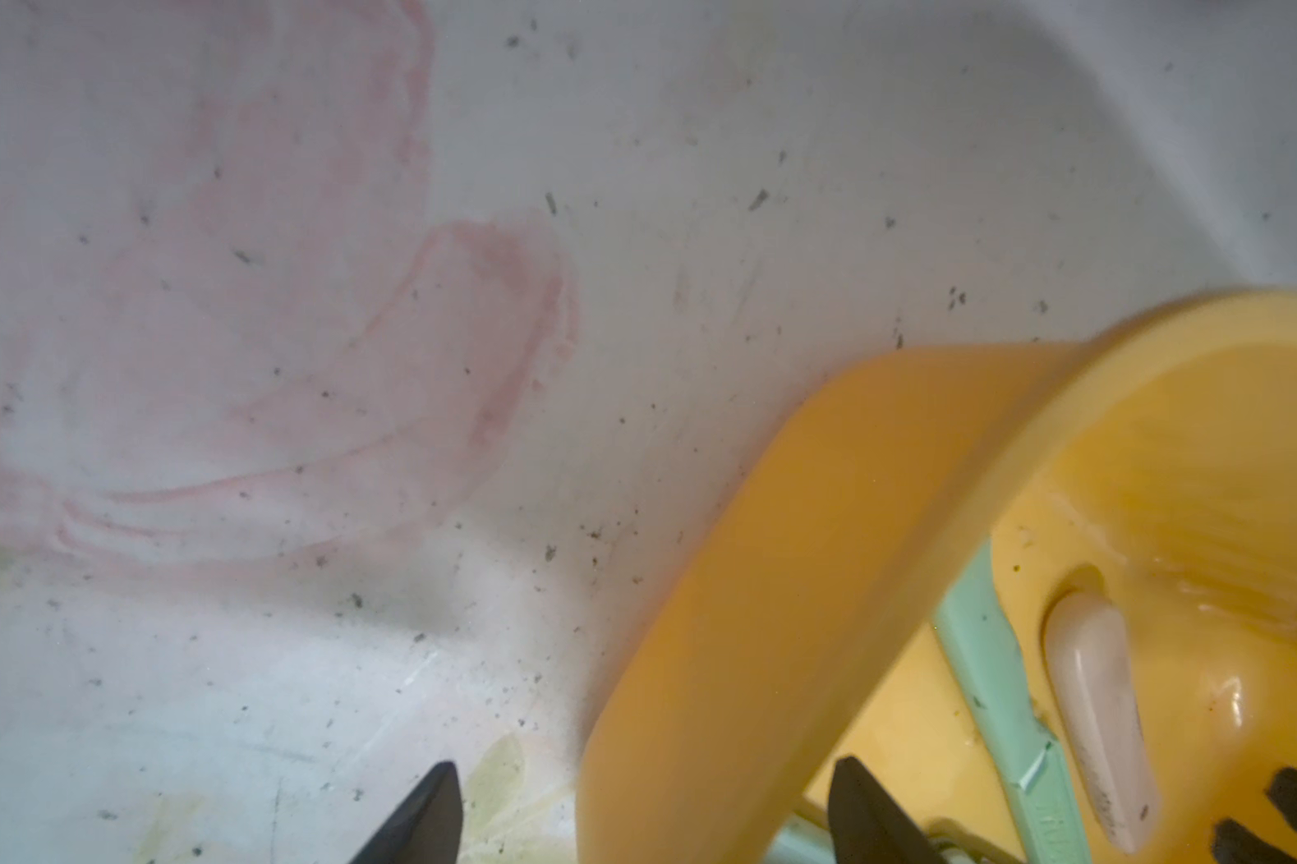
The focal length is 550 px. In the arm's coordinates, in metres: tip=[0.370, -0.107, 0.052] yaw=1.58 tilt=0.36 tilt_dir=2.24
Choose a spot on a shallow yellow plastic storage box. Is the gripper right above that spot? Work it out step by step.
Shallow yellow plastic storage box: at (1295, 572)
Where the gripper would land: (612, 692)
Gap right in the picture ≈ 0.179 m
Gap up in the picture ≈ 0.013 m
Picture right, in the arm's axes = (cos(yaw), sin(yaw)) = (cos(1.58), sin(1.58)) = (-0.009, 1.000)
Picture up, in the arm's axes = (-sin(yaw), cos(yaw)) = (-1.000, -0.009)
Move = gap right × picture right + gap up × picture up = 0.179 × (-0.009, 1.000) + 0.013 × (-1.000, -0.009) = (-0.015, 0.179) m
Goal = tip + move = (0.370, -0.107) + (-0.015, 0.179) = (0.355, 0.072) m
Length of the move = √((-0.015)² + 0.179²) = 0.180 m
Lined up (within 0.02 m)? 0.180 ≥ 0.02, so no
